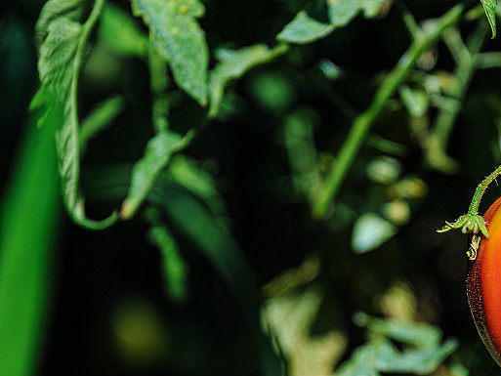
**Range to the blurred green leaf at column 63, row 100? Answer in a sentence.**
Its depth is about 414 millimeters.

